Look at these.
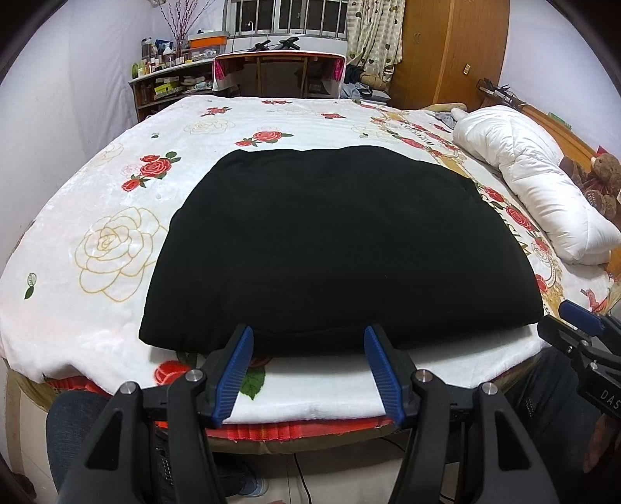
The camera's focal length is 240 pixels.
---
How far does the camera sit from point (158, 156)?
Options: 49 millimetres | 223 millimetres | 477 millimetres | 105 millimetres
477 millimetres
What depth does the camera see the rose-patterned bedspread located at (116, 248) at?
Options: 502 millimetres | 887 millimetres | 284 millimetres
284 millimetres
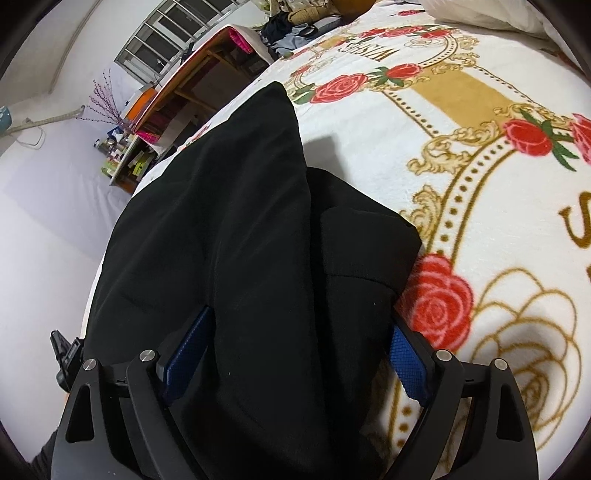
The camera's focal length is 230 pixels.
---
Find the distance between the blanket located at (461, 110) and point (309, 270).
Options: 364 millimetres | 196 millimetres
196 millimetres
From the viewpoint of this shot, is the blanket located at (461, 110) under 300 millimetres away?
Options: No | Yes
Yes
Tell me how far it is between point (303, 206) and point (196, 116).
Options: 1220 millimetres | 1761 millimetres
1761 millimetres
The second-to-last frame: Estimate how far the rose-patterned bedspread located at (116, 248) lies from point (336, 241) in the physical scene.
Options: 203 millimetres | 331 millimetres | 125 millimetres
331 millimetres
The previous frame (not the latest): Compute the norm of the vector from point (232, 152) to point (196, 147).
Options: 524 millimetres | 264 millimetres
264 millimetres
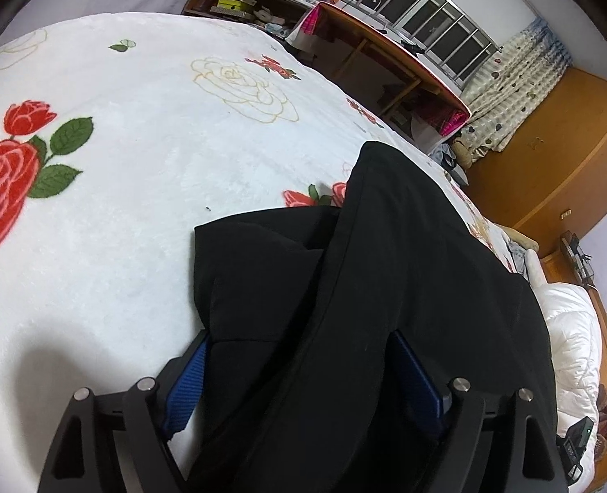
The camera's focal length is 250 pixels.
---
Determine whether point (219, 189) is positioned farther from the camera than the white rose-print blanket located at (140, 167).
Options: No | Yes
Yes
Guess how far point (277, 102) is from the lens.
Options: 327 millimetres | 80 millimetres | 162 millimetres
327 millimetres
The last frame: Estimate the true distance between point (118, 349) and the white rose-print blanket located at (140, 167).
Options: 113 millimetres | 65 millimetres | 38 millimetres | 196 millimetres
113 millimetres
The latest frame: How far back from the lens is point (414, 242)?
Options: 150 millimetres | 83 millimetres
150 millimetres
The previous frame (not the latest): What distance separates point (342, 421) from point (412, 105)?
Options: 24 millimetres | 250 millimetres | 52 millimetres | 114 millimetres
250 millimetres
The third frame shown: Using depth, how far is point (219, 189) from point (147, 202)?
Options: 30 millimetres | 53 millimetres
53 millimetres
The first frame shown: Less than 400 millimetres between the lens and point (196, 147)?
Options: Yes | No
No
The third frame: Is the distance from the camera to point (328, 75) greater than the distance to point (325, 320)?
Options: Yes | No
Yes
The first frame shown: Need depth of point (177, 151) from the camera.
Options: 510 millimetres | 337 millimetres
510 millimetres
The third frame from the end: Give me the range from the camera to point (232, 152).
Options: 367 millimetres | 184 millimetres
367 millimetres
